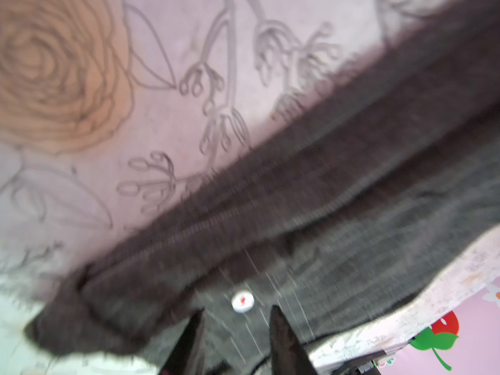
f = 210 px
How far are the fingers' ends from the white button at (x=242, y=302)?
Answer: 0.3 in
